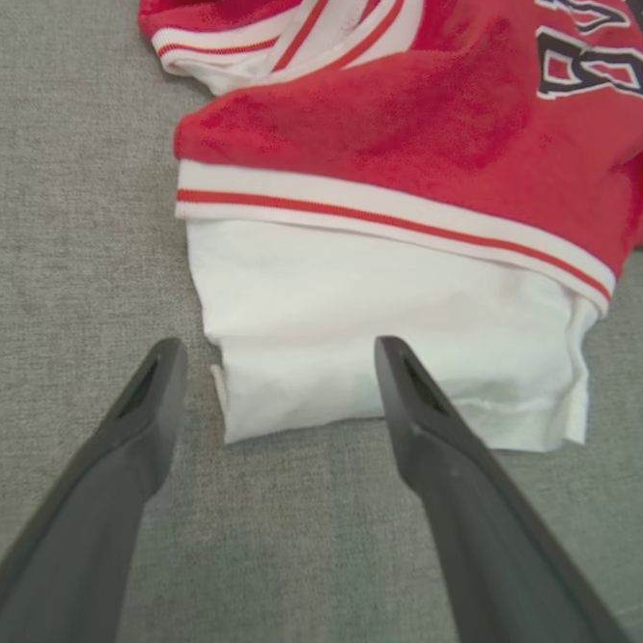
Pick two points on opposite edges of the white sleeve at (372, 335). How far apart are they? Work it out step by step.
Physical span: about 12.3 cm
Opposite edges: (205, 331), (582, 340)
Span in the image = sqrt((582 - 205)^2 + (340 - 331)^2) = 377 px
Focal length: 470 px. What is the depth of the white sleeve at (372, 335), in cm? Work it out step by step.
Distance = focal length * physical span / span in the image = 470 * 12.3 / 377 = 15.3 cm
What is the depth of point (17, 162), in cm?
15.0
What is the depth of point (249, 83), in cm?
17.0
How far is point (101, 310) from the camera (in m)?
0.14
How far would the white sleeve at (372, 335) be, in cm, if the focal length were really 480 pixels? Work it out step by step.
Distance = focal length * physical span / span in the image = 480 * 12.3 / 377 = 15.7 cm
